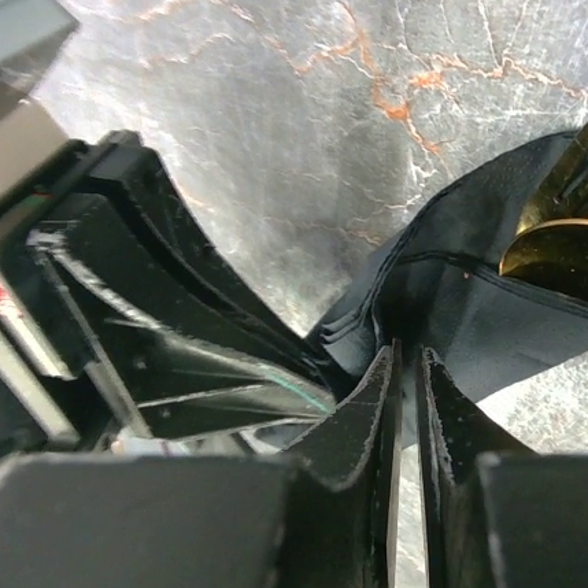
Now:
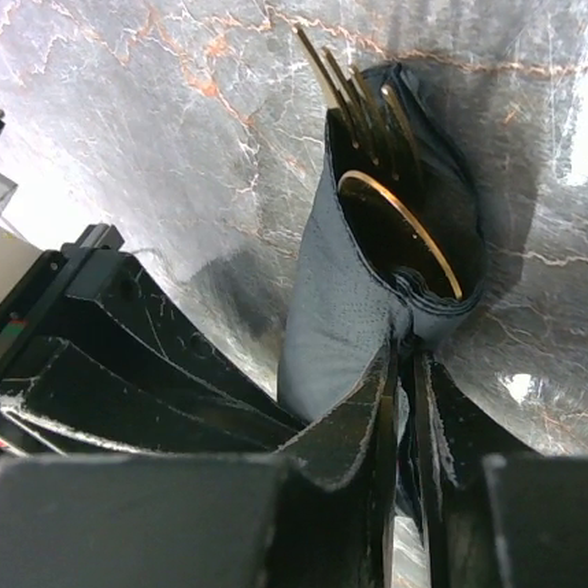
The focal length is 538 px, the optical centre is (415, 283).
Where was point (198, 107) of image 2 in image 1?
[373, 125]
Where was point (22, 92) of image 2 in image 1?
[143, 74]
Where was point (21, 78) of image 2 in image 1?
[149, 62]
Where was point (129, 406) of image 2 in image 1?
moved
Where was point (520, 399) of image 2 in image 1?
out of view
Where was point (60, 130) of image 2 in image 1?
[175, 116]
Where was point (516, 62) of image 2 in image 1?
out of view
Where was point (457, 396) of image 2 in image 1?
on the gripper
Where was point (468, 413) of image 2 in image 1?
on the gripper
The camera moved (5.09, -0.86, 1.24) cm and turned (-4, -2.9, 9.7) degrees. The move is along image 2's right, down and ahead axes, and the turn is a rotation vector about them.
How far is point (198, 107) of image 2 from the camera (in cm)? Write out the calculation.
Match in image 1: (373, 125)
Lens distortion: small
Corrected for the turn = (373, 125) rotated by (4, 2.9, -9.7) degrees = (370, 91)
Shift in x = 370 - 198 = 172 px
Pixels from centre = 370 - 415 = -45 px
Depth = (focal length * move right - pixels from centre * move ahead) / shift = (538 * 5.09 - (-45) * 1.24) / 172 = (2738.42 - (-55.8)) / 172 = 2794.22 / 172 = 16.2 cm
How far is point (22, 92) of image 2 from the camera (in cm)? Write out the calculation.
Match in image 1: (143, 74)
Lens distortion: small
Corrected for the turn = (143, 74) rotated by (4, 2.9, -9.7) degrees = (135, 83)
Shift in x = 135 - 22 = 113 px
Pixels from centre = 135 - 415 = -280 px
Depth = (focal length * move right - pixels from centre * move ahead) / shift = (538 * 5.09 - (-280) * 1.24) / 113 = (2738.42 - (-347.2)) / 113 = 3085.62 / 113 = 27.3 cm
